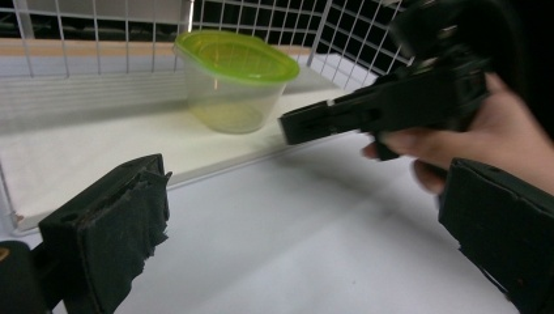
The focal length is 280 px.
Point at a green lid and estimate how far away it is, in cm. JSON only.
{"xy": [233, 55], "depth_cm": 26.8}
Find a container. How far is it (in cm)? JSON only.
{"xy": [239, 94], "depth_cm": 22.6}
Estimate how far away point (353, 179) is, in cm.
28.2
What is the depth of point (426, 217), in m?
0.27
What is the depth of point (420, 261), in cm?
22.2
